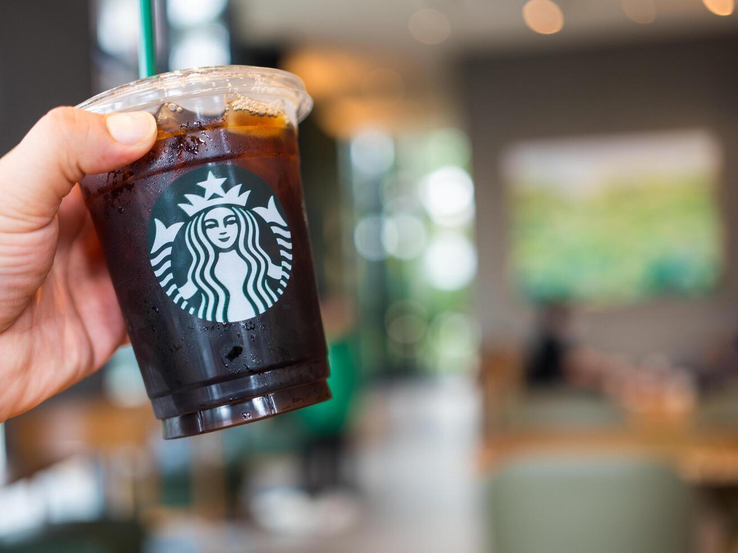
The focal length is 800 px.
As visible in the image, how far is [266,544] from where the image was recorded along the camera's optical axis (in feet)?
15.9

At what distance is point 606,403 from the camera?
3915 mm

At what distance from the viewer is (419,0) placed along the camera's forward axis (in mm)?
5721

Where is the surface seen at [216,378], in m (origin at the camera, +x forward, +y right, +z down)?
(0.65, -0.12, 0.08)

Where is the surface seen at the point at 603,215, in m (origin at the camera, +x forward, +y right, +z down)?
(6.93, 2.03, -0.53)

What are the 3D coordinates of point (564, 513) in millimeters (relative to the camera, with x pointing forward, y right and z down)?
(2161, 529, 641)

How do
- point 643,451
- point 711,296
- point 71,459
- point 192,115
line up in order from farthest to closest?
point 711,296 > point 71,459 > point 643,451 > point 192,115

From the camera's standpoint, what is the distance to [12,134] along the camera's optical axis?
222 centimetres

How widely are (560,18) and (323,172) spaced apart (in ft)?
8.45

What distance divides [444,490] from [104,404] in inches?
122

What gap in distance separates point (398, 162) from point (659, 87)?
6374 mm

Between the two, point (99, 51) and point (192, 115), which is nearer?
point (192, 115)

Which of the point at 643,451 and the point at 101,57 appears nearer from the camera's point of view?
the point at 643,451

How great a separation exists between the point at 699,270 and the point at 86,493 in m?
5.14

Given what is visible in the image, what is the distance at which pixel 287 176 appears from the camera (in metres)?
0.69

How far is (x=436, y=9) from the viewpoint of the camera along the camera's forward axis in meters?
5.93

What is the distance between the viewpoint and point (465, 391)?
39.6 ft

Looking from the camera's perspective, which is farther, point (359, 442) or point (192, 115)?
point (359, 442)

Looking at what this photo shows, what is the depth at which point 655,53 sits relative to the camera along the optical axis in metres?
6.89

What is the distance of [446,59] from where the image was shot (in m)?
7.63

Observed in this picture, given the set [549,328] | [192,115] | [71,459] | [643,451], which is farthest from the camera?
[549,328]

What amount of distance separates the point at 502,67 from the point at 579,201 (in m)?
1.37

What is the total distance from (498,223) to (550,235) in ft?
1.50
